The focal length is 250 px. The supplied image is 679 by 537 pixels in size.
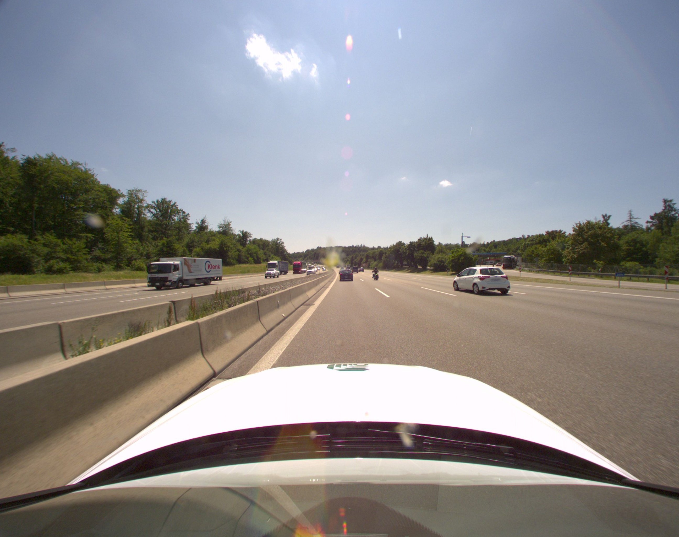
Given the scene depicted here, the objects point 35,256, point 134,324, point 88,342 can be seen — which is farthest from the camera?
point 35,256

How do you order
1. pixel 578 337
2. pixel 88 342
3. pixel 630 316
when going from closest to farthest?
pixel 88 342 → pixel 578 337 → pixel 630 316

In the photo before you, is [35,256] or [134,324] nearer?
[134,324]

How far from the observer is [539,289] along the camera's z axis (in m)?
15.6

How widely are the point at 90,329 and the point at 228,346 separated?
215 centimetres

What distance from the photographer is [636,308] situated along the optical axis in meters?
8.31

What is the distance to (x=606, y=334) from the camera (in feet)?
17.6

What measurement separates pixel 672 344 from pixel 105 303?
68.6ft

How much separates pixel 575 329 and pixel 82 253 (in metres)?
66.2

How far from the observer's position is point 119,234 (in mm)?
52456

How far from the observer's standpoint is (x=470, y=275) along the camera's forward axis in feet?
47.4

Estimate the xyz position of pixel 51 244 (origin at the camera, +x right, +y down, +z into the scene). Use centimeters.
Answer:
(-5215, -391, 4523)

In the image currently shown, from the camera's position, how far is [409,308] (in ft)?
31.2

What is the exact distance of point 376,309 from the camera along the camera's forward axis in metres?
9.62

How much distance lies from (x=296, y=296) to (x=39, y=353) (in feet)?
25.0

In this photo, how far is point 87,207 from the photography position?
6593 centimetres

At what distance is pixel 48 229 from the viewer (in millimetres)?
57427

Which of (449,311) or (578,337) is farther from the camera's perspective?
(449,311)

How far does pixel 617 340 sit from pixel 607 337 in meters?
0.18

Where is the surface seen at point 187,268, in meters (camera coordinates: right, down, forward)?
(-15.52, 0.19, 25.10)

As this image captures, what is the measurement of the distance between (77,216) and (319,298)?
265 ft

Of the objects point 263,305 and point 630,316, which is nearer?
point 263,305

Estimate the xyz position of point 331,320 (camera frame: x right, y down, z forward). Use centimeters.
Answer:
(-40, 161, 785)
